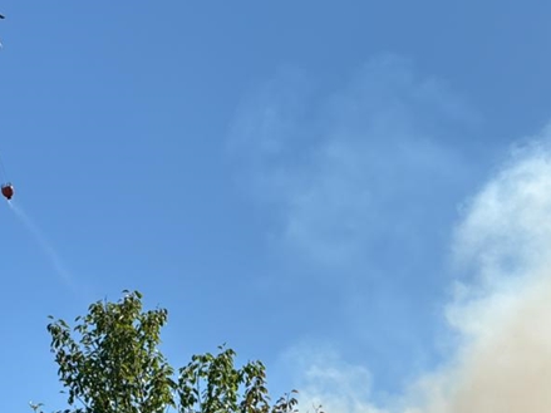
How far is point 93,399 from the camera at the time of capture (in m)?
14.1

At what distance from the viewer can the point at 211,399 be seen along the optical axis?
47.8 feet

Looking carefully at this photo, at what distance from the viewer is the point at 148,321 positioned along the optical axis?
1449 centimetres

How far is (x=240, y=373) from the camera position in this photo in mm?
14962

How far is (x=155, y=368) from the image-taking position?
46.9 ft

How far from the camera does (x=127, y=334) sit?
14.2m

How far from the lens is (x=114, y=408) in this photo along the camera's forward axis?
13.9 metres

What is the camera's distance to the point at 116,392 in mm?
14022

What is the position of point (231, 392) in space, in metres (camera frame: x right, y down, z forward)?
(-0.77, 3.14, 14.75)

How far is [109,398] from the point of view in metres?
14.0
